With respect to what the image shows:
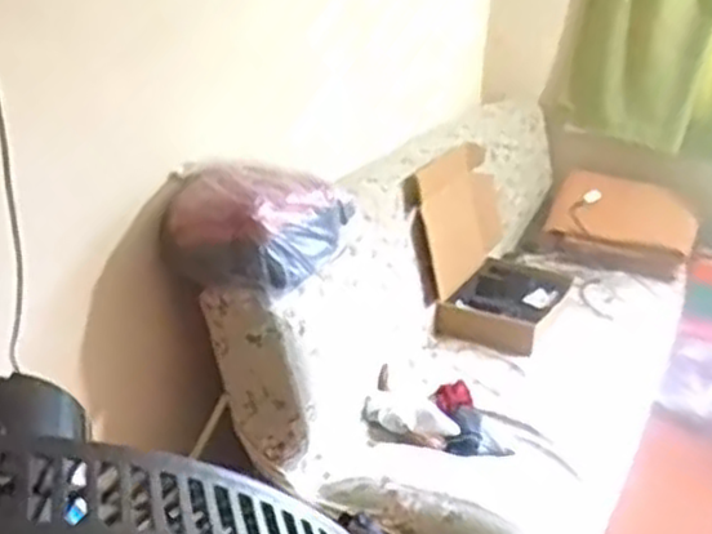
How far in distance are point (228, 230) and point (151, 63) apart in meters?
0.418

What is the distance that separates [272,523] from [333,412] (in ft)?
5.190

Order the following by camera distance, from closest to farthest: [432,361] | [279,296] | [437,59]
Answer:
[279,296] < [432,361] < [437,59]

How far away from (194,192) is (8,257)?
1.595 feet

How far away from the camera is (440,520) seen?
5.202 ft

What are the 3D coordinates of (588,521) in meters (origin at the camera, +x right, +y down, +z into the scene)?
(0.489, 0.535, 1.900)

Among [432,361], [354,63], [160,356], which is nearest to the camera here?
[160,356]

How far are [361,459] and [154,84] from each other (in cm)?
87.5

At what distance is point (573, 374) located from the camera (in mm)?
2444

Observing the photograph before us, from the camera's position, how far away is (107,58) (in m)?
1.692

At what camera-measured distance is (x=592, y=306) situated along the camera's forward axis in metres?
2.780

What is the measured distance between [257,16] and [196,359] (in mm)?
685

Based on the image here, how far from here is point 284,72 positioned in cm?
191.7

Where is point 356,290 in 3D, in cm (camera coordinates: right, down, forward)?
(0.1, 5.2, 197.8)

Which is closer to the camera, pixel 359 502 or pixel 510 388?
pixel 359 502

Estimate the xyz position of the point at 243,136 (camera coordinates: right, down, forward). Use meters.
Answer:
(-0.253, -0.293, 2.016)

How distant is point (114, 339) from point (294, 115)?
67.5cm

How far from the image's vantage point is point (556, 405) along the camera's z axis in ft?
7.592

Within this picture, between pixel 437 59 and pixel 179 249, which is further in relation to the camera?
pixel 437 59

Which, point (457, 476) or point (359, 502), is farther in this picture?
point (457, 476)

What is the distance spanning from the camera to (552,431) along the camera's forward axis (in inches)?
88.42

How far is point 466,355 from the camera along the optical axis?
2341mm

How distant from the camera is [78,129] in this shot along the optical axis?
1.782 m
